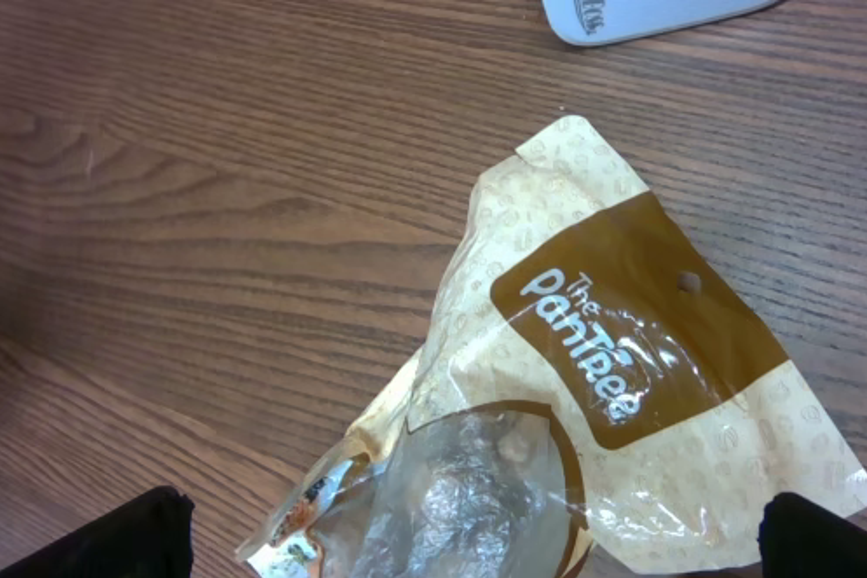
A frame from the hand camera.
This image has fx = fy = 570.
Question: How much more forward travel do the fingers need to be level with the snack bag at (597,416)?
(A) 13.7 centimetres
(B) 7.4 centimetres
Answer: (B)

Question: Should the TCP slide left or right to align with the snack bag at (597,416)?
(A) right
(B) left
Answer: (A)

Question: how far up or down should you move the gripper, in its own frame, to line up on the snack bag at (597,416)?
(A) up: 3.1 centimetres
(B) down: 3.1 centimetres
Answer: (B)

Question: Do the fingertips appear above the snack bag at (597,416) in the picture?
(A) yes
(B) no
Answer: (B)

